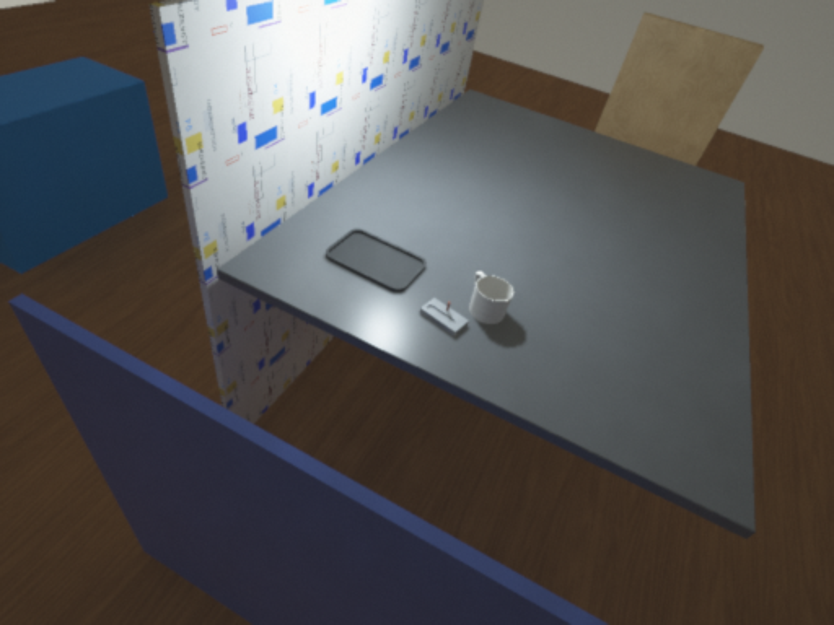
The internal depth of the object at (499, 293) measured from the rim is 6.7 centimeters.
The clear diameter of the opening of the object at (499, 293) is 8.0 centimeters.
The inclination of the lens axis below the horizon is 43 degrees.
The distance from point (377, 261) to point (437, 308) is 20.7 centimeters.
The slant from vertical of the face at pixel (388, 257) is 89 degrees.
